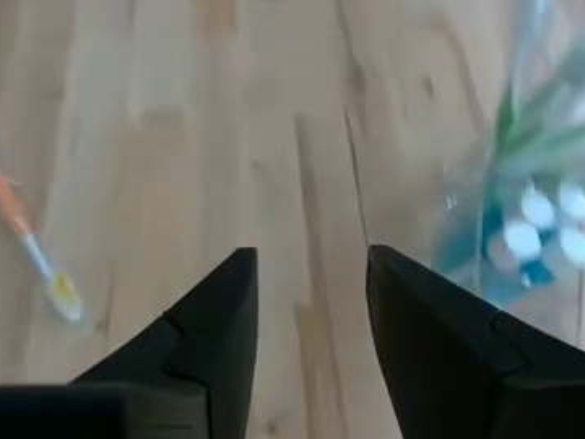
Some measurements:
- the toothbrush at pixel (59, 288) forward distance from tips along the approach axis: 0.185 m.
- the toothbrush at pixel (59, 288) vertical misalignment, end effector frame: 0.118 m down.
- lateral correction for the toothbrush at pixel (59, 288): Left.
